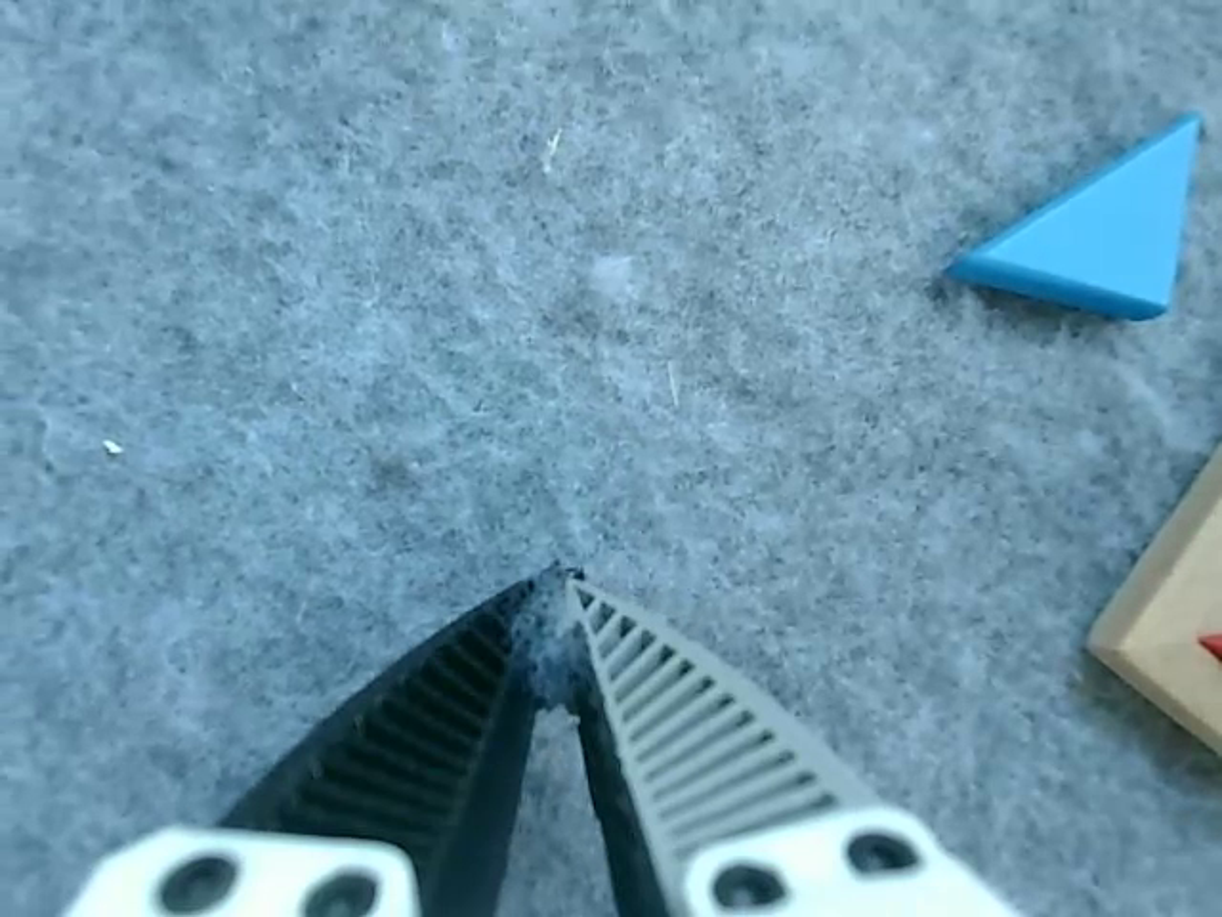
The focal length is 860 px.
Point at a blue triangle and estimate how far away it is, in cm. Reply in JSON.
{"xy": [1096, 249], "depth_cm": 13.2}
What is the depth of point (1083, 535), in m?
0.137
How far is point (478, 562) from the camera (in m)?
0.129
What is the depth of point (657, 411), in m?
0.133
